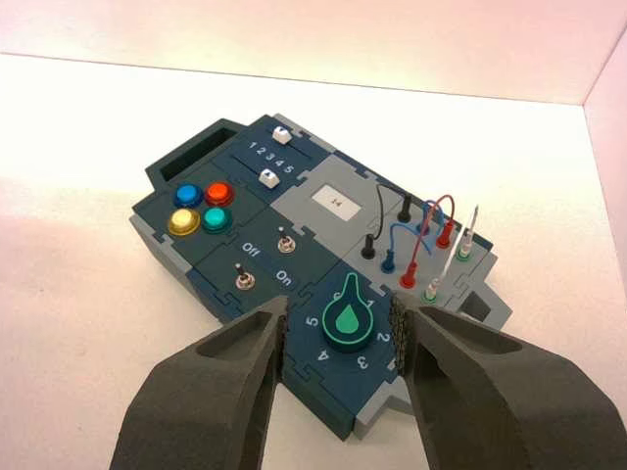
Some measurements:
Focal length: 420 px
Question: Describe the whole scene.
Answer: A dark blue and grey panel with various controls sits on a pale surface, with a pinkish wall behind it. It has colored buttons, toggle switches, sliders, a dial and a set of plugged-in cables. Two dark gripper fingers reach in from the bottom of the picture.

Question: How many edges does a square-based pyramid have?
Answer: Eight edges

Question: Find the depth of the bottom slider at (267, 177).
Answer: 443 mm

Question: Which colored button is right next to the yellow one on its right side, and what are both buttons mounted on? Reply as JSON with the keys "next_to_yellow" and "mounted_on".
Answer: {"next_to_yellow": "green button", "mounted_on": "control panel"}

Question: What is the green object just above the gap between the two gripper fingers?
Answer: It is a rotary knob with a pointed handle.

